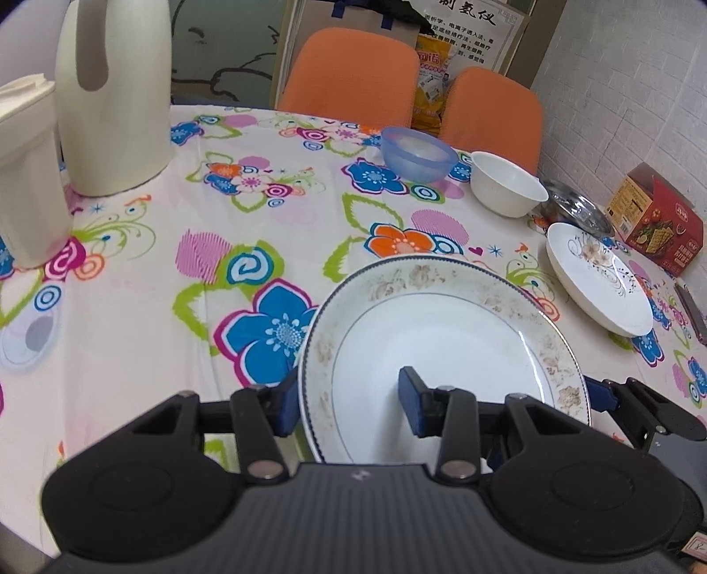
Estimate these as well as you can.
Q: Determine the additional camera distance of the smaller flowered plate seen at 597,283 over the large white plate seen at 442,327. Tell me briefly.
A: Roughly 157 millimeters.
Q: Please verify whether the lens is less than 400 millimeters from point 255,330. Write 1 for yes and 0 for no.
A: 1
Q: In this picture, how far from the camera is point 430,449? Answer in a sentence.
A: The depth is 146 millimeters.
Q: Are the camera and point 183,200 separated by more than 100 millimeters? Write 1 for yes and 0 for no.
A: 1
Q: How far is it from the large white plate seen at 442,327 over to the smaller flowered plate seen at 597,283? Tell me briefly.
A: Estimated: 302 millimeters.
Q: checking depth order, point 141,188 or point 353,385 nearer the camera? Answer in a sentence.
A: Point 353,385 sits closer.
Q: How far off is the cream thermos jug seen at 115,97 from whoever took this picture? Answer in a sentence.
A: The depth is 182 millimeters.
